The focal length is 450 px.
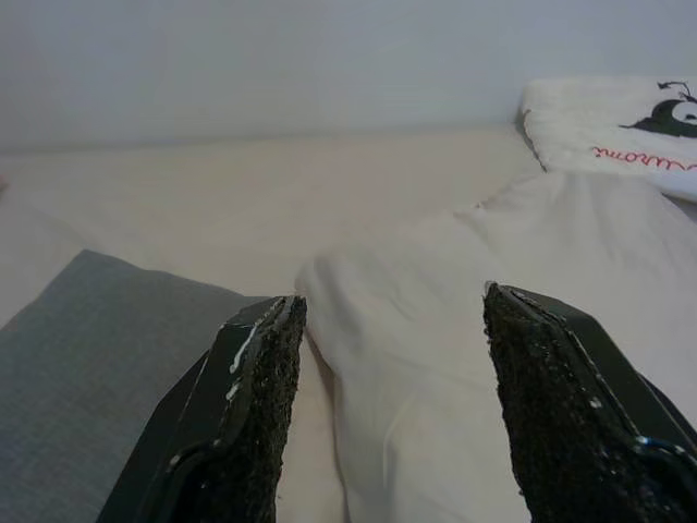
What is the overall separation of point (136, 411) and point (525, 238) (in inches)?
12.83

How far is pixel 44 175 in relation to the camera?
0.828m

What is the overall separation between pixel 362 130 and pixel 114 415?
0.716 meters

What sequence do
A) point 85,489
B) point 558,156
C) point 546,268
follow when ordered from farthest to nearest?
point 558,156 → point 546,268 → point 85,489

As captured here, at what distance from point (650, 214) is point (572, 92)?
0.535m

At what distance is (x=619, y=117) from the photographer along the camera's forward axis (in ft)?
2.566

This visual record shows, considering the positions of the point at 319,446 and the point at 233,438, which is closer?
the point at 233,438

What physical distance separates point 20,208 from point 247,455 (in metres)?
0.911

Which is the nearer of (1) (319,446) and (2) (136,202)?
(1) (319,446)

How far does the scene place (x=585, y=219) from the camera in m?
0.374

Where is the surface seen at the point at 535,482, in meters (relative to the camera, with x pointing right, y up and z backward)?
(0.033, -0.040, -0.079)

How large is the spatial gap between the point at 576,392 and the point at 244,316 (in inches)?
2.37

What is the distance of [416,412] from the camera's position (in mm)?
269

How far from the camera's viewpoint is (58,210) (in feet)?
2.502

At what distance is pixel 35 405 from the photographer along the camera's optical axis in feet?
1.010

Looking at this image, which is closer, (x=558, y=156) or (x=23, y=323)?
(x=23, y=323)

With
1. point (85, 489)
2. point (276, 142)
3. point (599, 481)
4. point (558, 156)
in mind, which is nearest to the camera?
point (599, 481)

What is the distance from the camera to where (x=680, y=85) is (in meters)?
0.819

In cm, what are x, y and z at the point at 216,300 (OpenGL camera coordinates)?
(-12.5, -3.5, -40.7)

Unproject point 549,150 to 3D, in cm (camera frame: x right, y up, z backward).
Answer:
(33.5, 18.9, -75.2)

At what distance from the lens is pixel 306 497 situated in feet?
1.152

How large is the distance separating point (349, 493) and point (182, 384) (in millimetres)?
266

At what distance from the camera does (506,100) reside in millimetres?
867
